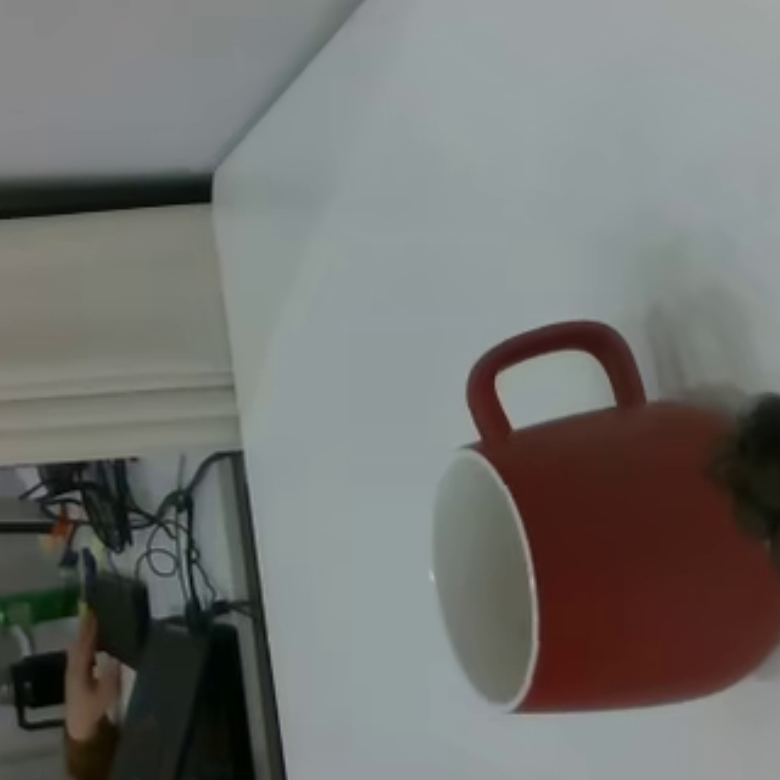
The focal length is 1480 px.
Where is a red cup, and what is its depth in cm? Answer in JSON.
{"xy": [603, 578], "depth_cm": 40.3}
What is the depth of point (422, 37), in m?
0.656
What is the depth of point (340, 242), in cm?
79.7
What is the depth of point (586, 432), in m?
0.432
